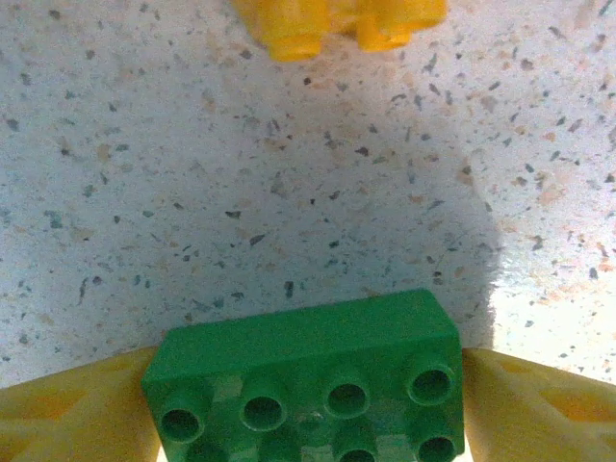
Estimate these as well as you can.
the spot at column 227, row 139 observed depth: 78 millimeters
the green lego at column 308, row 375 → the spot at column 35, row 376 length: 72 millimeters
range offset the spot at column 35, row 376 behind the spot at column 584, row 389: 25 millimeters
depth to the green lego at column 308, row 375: 73 millimeters
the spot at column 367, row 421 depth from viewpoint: 77 millimeters
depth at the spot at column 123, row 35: 71 millimeters
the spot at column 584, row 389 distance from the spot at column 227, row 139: 84 millimeters
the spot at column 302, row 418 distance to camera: 76 millimeters
